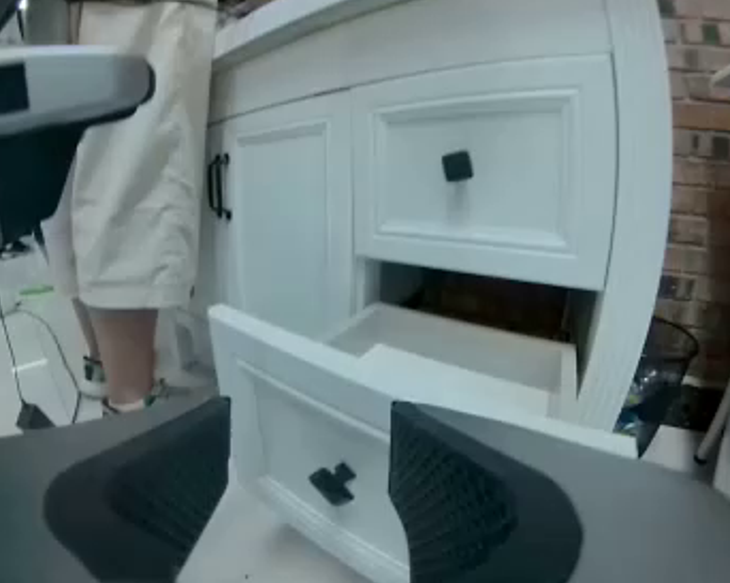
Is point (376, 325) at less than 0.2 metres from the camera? No
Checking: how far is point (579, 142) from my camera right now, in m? Around 0.252 metres
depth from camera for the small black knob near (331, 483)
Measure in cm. Around 22.2 centimetres
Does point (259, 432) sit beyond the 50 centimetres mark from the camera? No
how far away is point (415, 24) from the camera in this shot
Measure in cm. Around 28.3 centimetres
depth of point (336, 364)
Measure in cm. Around 19.1 centimetres
